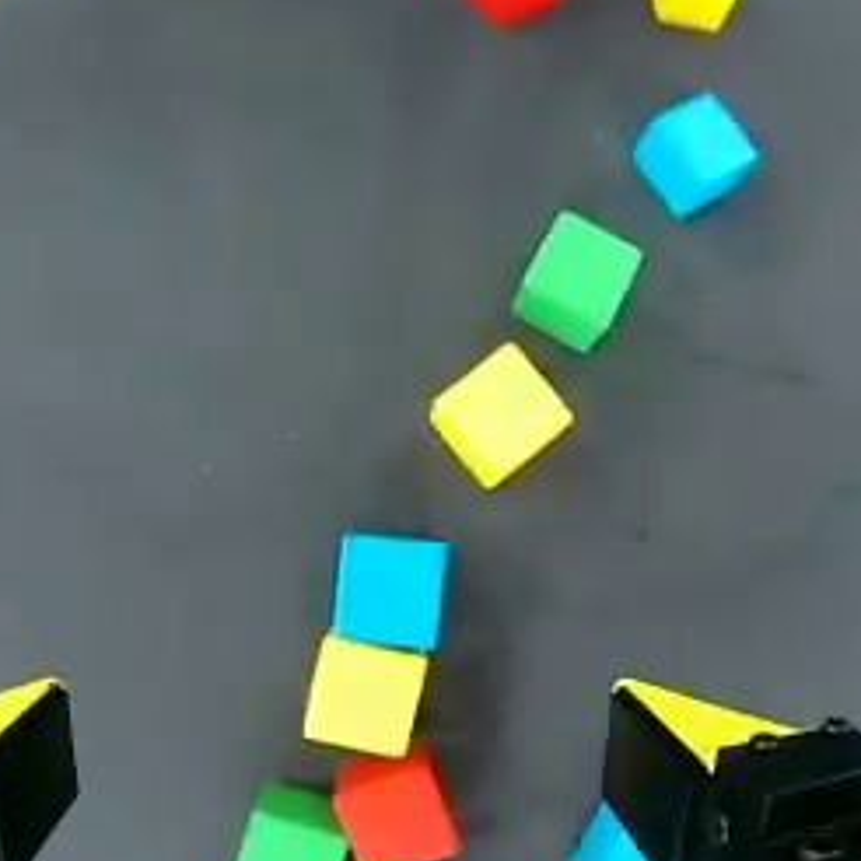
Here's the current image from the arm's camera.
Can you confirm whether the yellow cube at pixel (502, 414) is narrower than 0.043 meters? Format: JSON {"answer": true}
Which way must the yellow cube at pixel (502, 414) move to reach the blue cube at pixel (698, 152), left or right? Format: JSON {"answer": "right"}
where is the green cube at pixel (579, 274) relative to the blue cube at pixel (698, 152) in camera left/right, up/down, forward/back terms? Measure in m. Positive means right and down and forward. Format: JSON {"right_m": -0.048, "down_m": 0.047, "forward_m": -0.005}
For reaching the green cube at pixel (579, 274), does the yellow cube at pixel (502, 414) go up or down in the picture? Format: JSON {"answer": "up"}
